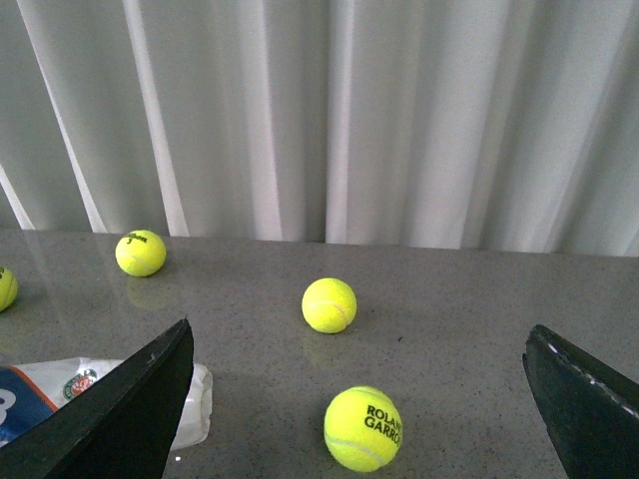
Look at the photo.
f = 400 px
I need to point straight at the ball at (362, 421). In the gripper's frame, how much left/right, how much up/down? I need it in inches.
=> 1.0 inches to the right, then 8.3 inches down
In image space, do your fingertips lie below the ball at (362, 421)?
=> no
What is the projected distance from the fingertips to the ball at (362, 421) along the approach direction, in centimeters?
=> 12.7 centimeters
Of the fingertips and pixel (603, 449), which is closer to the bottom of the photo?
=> pixel (603, 449)
